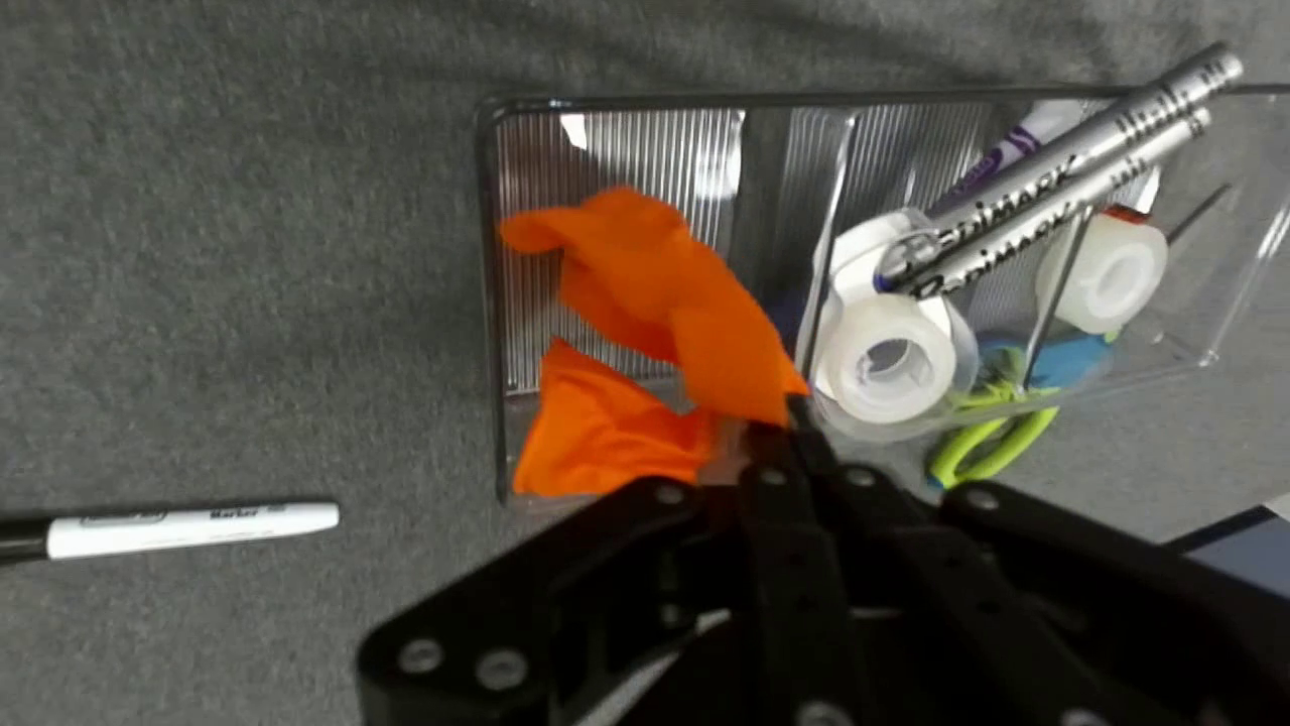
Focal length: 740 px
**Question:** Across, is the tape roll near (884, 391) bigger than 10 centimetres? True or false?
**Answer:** False.

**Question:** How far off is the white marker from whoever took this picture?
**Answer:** Approximately 24.0 centimetres.

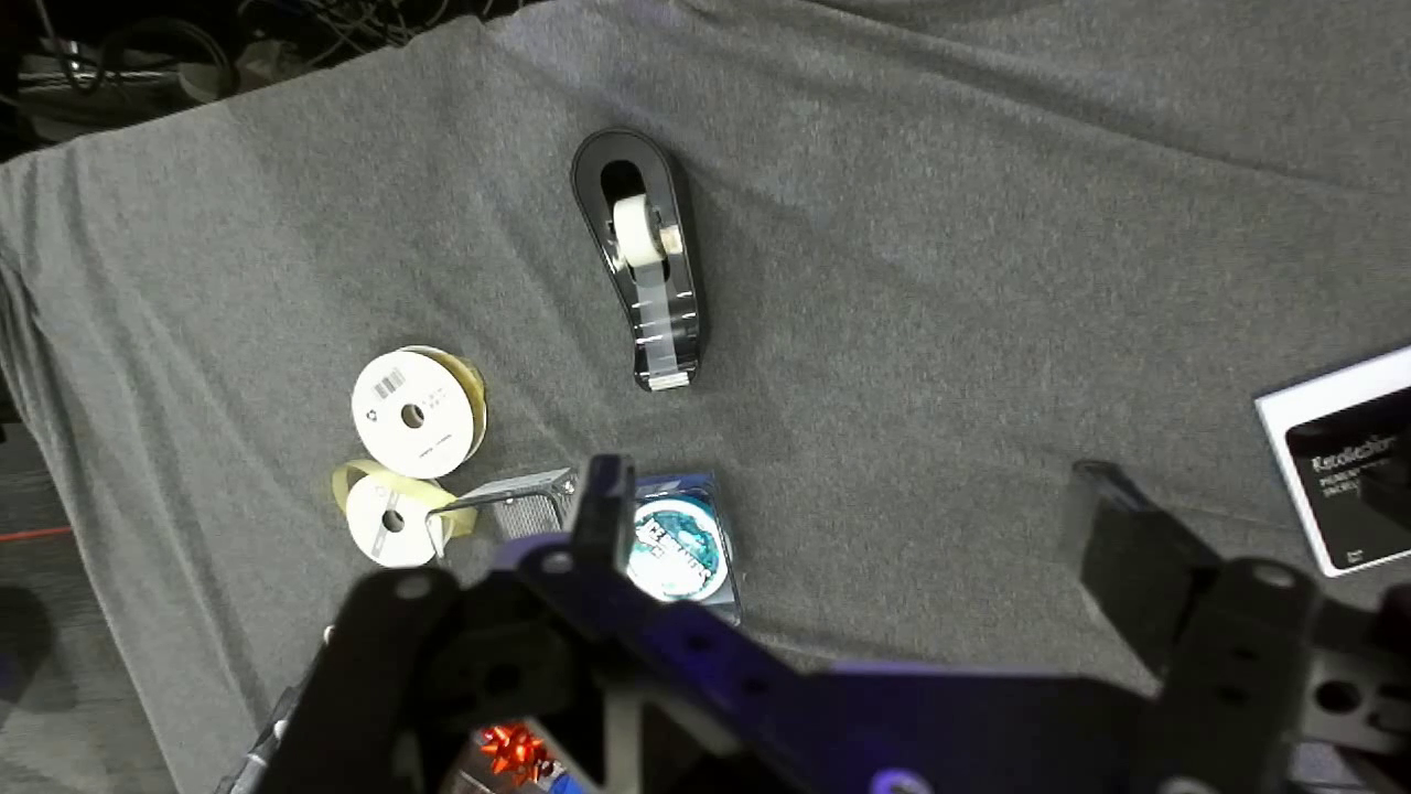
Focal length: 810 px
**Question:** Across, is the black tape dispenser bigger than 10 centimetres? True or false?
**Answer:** False.

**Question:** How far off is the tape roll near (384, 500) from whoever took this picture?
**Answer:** Approximately 63.8 centimetres.

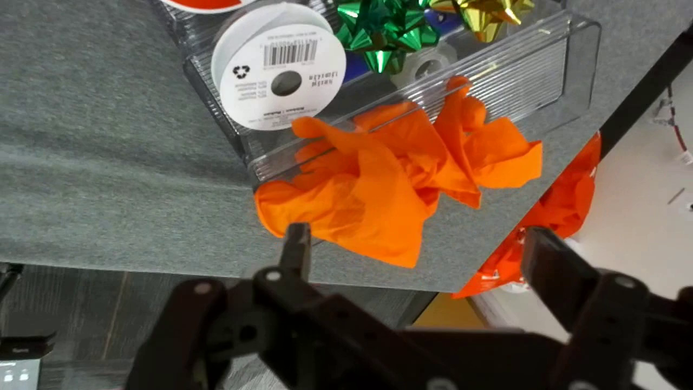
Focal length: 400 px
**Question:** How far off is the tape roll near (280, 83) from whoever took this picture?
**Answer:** Approximately 23.8 centimetres.

